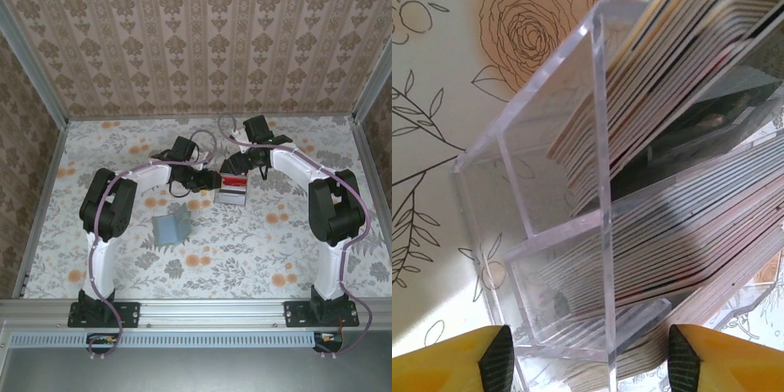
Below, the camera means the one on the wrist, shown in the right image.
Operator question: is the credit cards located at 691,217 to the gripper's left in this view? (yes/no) no
